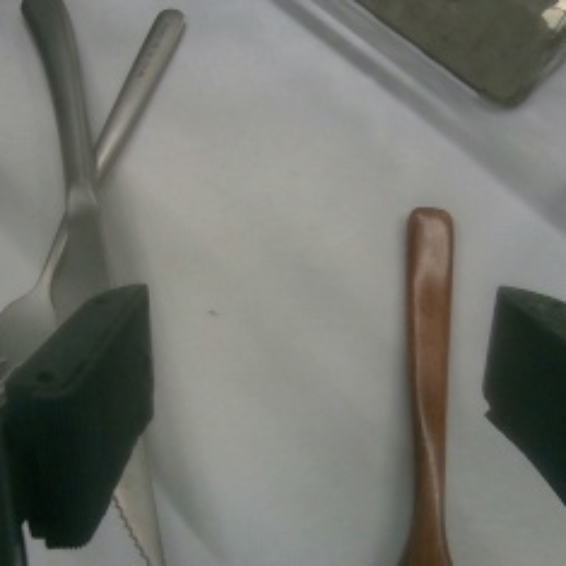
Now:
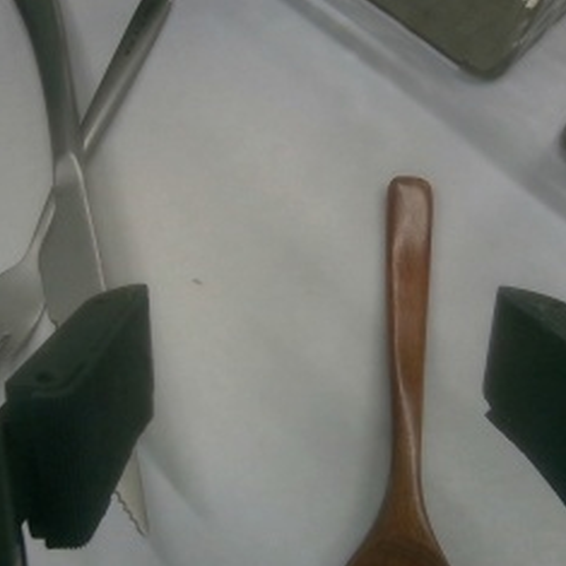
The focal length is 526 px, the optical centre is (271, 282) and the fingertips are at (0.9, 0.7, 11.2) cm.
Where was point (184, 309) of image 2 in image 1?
[199, 341]
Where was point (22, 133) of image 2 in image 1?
[33, 158]
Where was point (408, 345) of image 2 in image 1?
[430, 383]
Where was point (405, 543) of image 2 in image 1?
out of view
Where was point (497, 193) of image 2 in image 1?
[519, 225]
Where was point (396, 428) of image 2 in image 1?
[419, 470]
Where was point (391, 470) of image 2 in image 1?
[414, 512]
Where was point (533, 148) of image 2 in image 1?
[554, 178]
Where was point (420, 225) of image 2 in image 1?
[441, 257]
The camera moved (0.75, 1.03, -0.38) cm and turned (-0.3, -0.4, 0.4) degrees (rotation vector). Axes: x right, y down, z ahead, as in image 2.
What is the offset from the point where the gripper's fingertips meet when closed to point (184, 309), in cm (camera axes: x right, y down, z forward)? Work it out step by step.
Same point in image 1: (199, 341)
Lens distortion: small
With the camera's turn undone = (199, 341) rotated by (0.3, 0.4, -0.4) degrees = (203, 339)
Shift in y = 339 − 309 = 30 px
Pixels from centre = 339 − 282 = 57 px
Depth = (focal length × move down − pixels from centre × move ahead) ÷ shift = (526 × 1.03 − 57 × (-0.38)) ÷ 30 = (541.78 − (-21.66)) ÷ 30 = 563.44 ÷ 30 = 18.8 cm
Right of the camera = (x − centre x) × depth ÷ focal length = (184 − 271) × 18.8 ÷ 526 = -3.1 cm
Down from the camera = (y − centre y) × depth ÷ focal length = (309 − 282) × 18.8 ÷ 526 = 1.0 cm
Offset = (right, down, depth) − fingertips = (-3.1, 1.0, 18.8) − (0.9, 0.7, 11.2) = (-4.0, 0.3, 7.6) cm
Between the fingers? no
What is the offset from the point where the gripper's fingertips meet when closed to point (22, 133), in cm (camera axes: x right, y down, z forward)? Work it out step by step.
Same point in image 1: (33, 158)
Lens distortion: small
With the camera's turn undone = (33, 158) rotated by (0.3, 0.4, -0.4) degrees = (36, 157)
Shift in y = 157 − 133 = 24 px
Pixels from centre = 157 − 282 = -125 px
Depth = (focal length × move down − pixels from centre × move ahead) ÷ shift = (526 × 1.03 − (-125) × (-0.38)) ÷ 24 = (541.78 − 47.5) ÷ 24 = 494.28 ÷ 24 = 20.6 cm
Right of the camera = (x − centre x) × depth ÷ focal length = (22 − 271) × 20.6 ÷ 526 = -9.8 cm
Down from the camera = (y − centre y) × depth ÷ focal length = (133 − 282) × 20.6 ÷ 526 = -5.8 cm
Offset = (right, down, depth) − fingertips = (-9.8, -5.8, 20.6) − (0.9, 0.7, 11.2) = (-10.7, -6.5, 9.4) cm
Between the fingers? no
